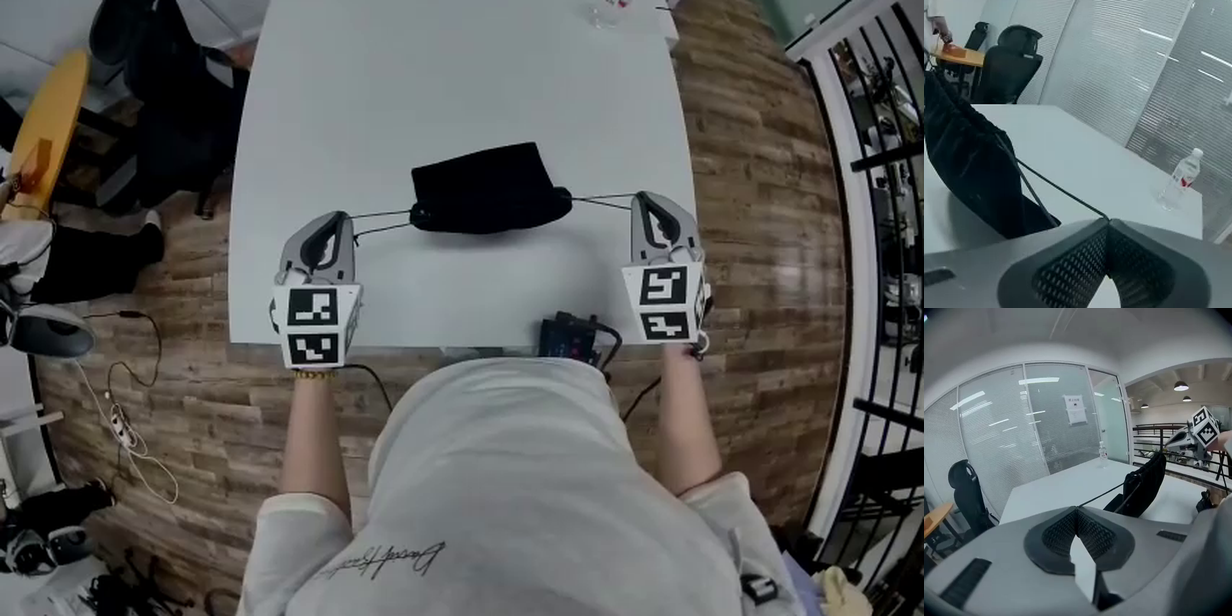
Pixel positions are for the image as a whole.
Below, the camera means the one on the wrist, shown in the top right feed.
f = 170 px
Report the depth value at the surface at x=1148, y=117.

approximately 1.251m

Report the depth value at the surface at x=1145, y=155.

approximately 1.334m

Report the depth value at the surface at x=1196, y=147.

approximately 1.085m

Report the depth value at the surface at x=1017, y=146.

approximately 0.581m

Report the depth value at the surface at x=1054, y=243.

approximately 0.083m

Report the depth value at the surface at x=1022, y=36.

approximately 0.915m

In this picture, how far from the camera is the surface at x=1221, y=169?

approximately 1.008m

